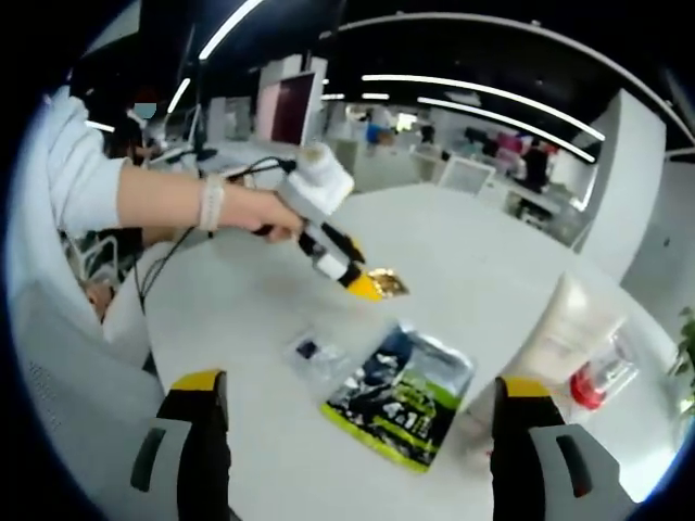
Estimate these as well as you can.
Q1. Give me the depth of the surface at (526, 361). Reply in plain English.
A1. The distance between the camera and the surface at (526, 361) comes out to 12 cm.

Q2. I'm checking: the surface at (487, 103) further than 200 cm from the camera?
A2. Yes.

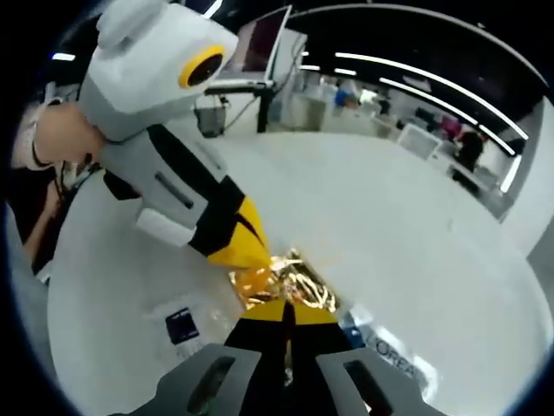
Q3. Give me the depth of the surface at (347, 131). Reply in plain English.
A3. The distance between the camera and the surface at (347, 131) comes out to 240 cm.

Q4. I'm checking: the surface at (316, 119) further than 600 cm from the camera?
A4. No.

